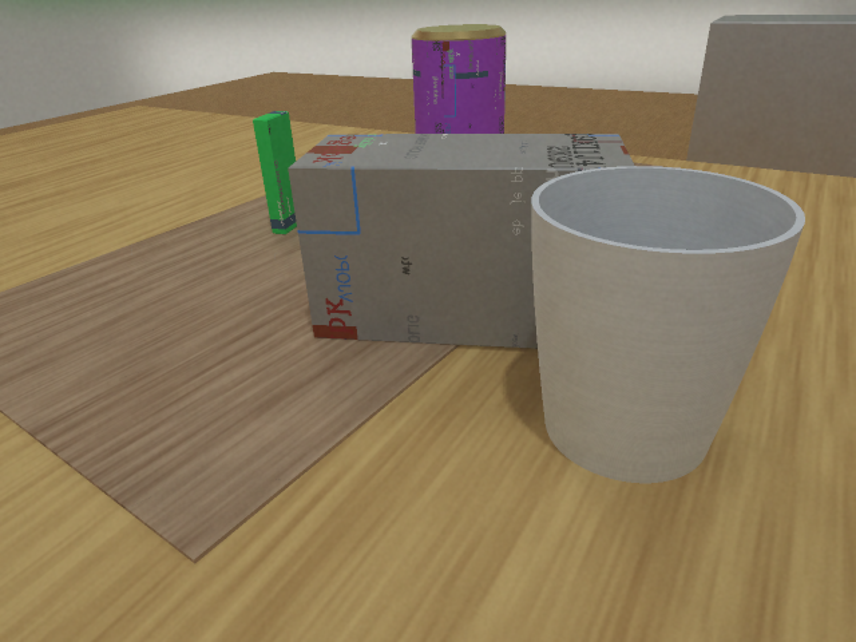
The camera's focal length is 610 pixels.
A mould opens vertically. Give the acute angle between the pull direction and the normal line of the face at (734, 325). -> around 85 deg
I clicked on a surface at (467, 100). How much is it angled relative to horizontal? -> around 90 deg
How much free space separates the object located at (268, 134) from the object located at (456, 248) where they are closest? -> around 0.097 m
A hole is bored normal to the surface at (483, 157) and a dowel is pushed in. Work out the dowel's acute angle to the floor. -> around 90 deg
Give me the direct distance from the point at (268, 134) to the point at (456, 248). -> around 0.191 m
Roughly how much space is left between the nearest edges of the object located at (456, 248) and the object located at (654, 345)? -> around 0.010 m
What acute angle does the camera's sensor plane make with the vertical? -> around 30 deg
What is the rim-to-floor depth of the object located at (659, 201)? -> around 0.089 m
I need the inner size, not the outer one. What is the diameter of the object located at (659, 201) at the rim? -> around 0.076 m
